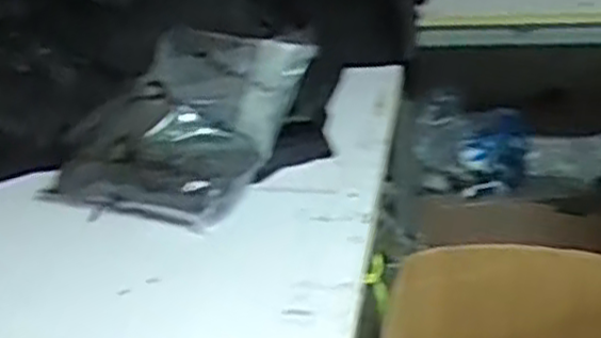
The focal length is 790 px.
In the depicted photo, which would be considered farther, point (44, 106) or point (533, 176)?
point (533, 176)

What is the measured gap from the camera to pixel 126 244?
861 millimetres

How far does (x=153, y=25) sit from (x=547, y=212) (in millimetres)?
1167

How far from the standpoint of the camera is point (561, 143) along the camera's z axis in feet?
7.059

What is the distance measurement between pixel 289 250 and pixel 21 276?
0.933 feet

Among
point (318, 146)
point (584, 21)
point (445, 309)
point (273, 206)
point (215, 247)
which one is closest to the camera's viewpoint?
point (215, 247)

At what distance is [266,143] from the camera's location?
3.358 ft

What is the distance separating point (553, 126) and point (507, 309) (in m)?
0.920

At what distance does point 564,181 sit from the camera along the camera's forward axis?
1.990m

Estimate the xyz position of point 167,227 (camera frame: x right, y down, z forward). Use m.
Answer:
(-0.154, 0.068, 0.913)

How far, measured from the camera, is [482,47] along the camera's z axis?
169.4 centimetres

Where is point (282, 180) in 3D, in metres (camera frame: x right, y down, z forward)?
(-0.023, 0.015, 1.013)

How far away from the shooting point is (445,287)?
126.3 cm

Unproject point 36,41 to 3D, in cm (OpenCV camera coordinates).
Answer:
(-39.6, -19.2, 117.1)

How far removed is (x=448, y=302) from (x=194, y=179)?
560 millimetres

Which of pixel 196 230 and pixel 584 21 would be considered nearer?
pixel 196 230

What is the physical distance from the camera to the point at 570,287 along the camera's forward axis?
1.247 metres

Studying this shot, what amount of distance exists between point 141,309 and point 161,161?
0.198 metres

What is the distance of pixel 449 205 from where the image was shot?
77.35 inches

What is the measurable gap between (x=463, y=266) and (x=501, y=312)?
0.133m

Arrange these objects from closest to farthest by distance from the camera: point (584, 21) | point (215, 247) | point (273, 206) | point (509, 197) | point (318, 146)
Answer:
point (215, 247), point (273, 206), point (318, 146), point (584, 21), point (509, 197)

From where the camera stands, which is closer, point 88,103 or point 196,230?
point 196,230

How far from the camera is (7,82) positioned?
3.883ft
